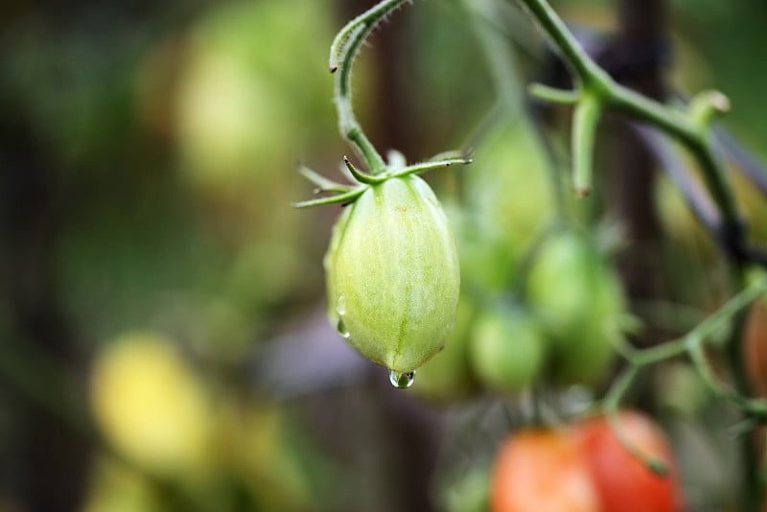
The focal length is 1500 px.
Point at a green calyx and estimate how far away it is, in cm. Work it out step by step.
Location: (367, 178)
Edge pixels: (292, 203), (467, 155)
Apparent size = √((467 - 292)² + (203 - 155)²) = 181 px
Actual size ≈ 4.1 cm
Distance = focal length · actual size / apparent size = 1500 · 4.1 / 181 = 34.0 cm
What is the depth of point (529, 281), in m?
0.47
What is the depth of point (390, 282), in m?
0.33
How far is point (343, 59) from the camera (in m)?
0.34
